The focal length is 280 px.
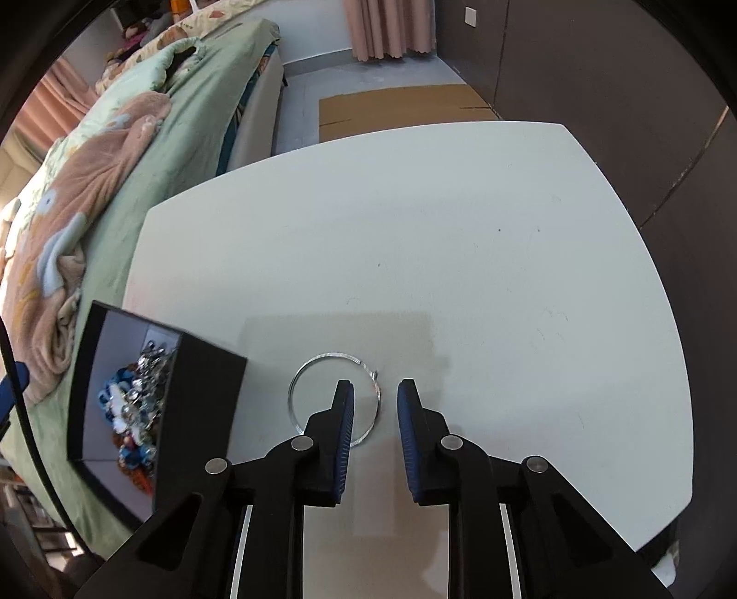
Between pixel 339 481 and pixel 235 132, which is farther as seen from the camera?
pixel 235 132

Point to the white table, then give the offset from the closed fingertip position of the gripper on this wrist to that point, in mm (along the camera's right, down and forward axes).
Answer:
(460, 230), offset (54, -91, 37)

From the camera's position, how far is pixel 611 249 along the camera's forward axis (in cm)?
14.6

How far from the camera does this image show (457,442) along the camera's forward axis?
8.1 cm

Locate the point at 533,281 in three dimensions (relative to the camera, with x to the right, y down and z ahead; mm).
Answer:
(96, -21, 149)

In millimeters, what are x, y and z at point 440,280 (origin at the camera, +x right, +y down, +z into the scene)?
(39, -21, 157)

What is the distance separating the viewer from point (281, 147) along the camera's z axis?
87.5 cm

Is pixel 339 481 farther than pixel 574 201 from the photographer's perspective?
No

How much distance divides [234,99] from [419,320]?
0.708 m

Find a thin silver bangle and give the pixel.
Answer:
(322, 356)

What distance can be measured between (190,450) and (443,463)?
12.4cm

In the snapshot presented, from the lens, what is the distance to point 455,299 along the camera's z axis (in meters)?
0.153

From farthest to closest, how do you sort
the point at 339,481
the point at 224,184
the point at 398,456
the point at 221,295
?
the point at 224,184 > the point at 221,295 > the point at 398,456 > the point at 339,481

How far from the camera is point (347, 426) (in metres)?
0.096

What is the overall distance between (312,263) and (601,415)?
0.655 ft

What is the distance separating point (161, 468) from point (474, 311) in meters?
0.181

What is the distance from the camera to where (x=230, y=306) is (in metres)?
0.170

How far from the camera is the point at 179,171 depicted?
11.70 inches

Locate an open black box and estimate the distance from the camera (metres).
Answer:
(198,391), 0.121 metres

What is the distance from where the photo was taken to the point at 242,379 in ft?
0.505
